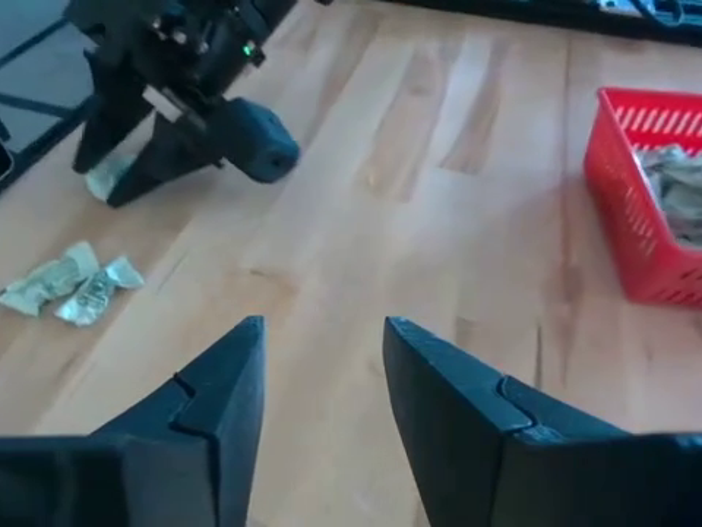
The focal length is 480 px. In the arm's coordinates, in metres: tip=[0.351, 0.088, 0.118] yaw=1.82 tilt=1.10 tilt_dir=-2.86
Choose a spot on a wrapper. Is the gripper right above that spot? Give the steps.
Wrapper: at (53, 278)
Going straight down, the gripper lands at: (328, 506)
Error right in the image ≈ -0.153 m
Error up in the image ≈ 0.117 m
Image right, in the arm's axes = (cos(yaw), sin(yaw)) = (cos(1.82), sin(1.82)) = (-0.247, 0.969)
Image up, in the arm's axes = (-sin(yaw), cos(yaw)) = (-0.969, -0.247)
Move = error right × image right + error up × image up = -0.153 × (-0.247, 0.969) + 0.117 × (-0.969, -0.247) = (-0.076, -0.177) m
Goal = tip + move = (0.351, 0.088) + (-0.076, -0.177) = (0.275, -0.089) m
Distance to move = √((-0.076)² + (-0.177)²) = 0.193 m
Lined up (within 0.02 m)? 0.193 ≥ 0.02, so no
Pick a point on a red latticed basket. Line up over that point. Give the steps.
Red latticed basket: at (677, 275)
Going straight down, the gripper lands at: (328, 506)
Error right in the image ≈ 0.182 m
Error up in the image ≈ 0.097 m
Image right, in the arm's axes = (cos(yaw), sin(yaw)) = (cos(1.82), sin(1.82)) = (-0.247, 0.969)
Image up, in the arm's axes = (-sin(yaw), cos(yaw)) = (-0.969, -0.247)
Move = error right × image right + error up × image up = 0.182 × (-0.247, 0.969) + 0.097 × (-0.969, -0.247) = (-0.139, 0.152) m
Goal = tip + move = (0.351, 0.088) + (-0.139, 0.152) = (0.212, 0.240) m
Distance to move = √((-0.139)² + 0.152²) = 0.206 m
Lined up before moving (within 0.02 m)? 0.206 ≥ 0.02, so no
